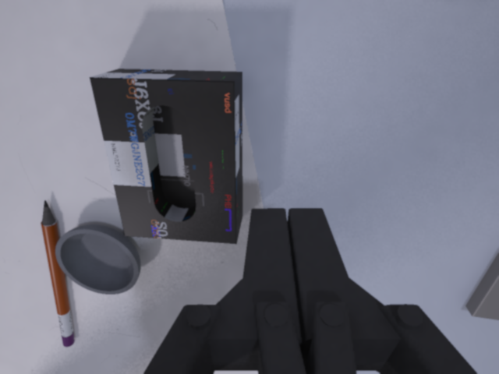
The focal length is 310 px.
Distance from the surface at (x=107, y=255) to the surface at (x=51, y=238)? About 0.04 meters.
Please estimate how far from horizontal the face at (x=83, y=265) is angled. About 54°.
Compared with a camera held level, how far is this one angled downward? About 61°.
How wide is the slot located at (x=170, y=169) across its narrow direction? About 0.02 meters.
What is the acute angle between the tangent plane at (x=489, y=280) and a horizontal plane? About 90°.
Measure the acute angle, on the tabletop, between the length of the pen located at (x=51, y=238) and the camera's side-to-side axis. About 80°.
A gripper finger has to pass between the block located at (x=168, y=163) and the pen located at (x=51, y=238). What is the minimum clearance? About 0.06 meters.
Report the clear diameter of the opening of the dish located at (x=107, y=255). About 0.05 meters.
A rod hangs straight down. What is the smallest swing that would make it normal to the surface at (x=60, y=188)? About 0°.
